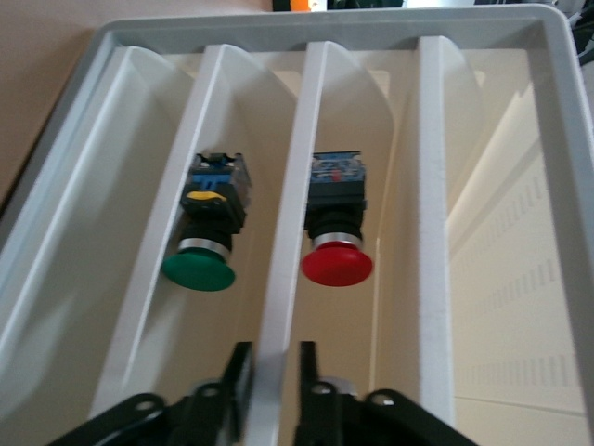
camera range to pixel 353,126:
264 mm
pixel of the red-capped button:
336,233
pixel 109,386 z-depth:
151 mm
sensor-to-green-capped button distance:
190 mm
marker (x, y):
not in view
